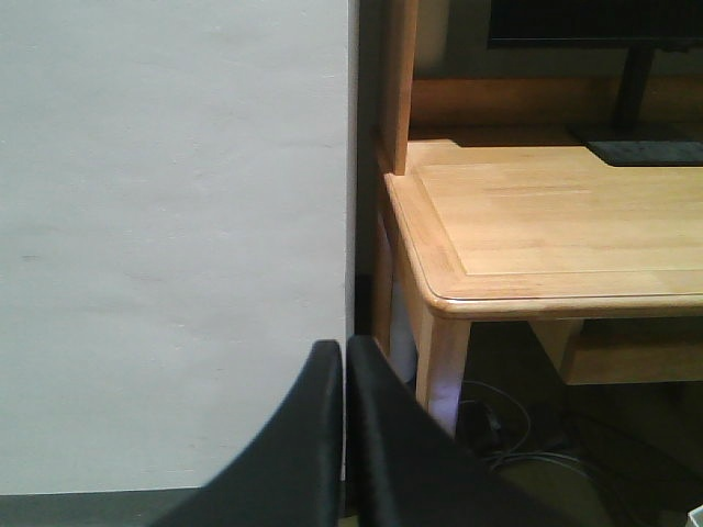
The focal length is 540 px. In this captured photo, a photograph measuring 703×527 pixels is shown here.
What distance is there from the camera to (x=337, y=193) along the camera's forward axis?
749mm

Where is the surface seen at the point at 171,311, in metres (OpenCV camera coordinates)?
(-0.253, 0.108, 0.825)

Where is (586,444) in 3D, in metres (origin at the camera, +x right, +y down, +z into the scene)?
(0.573, 0.474, 1.272)

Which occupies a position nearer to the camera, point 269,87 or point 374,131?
point 269,87

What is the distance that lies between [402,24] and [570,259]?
0.347 m

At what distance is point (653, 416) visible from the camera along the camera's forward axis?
52.82 inches

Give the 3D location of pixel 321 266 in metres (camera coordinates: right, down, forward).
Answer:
(-0.026, 0.039, 0.804)

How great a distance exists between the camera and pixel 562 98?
0.925 meters

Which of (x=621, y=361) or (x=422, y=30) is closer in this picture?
(x=621, y=361)

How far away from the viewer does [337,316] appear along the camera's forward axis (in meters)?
0.849

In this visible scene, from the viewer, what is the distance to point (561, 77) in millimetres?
913

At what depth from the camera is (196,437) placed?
950mm

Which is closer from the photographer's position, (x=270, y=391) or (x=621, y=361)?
(x=621, y=361)

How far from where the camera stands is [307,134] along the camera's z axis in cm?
70.8

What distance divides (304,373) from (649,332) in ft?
1.786

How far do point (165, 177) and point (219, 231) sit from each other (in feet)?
0.338

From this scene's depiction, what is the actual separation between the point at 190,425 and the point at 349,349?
0.911 meters

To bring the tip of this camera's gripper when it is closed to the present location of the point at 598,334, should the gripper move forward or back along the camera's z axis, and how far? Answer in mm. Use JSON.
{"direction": "forward", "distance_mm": 421}

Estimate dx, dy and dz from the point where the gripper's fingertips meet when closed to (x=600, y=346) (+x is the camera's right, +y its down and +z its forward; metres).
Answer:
(0.257, 0.074, 0.418)

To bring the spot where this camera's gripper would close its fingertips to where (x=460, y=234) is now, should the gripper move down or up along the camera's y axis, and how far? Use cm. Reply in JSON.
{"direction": "up", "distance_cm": 3.6}

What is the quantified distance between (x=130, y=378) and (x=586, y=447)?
1.015m

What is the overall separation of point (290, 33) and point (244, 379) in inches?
21.44

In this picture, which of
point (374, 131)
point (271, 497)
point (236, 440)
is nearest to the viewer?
point (271, 497)

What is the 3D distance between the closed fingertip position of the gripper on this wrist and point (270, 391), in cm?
83.0

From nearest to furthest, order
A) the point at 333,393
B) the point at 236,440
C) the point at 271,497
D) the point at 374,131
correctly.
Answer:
the point at 271,497 < the point at 333,393 < the point at 374,131 < the point at 236,440

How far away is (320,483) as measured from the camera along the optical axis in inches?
2.60

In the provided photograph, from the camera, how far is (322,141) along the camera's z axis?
0.713m
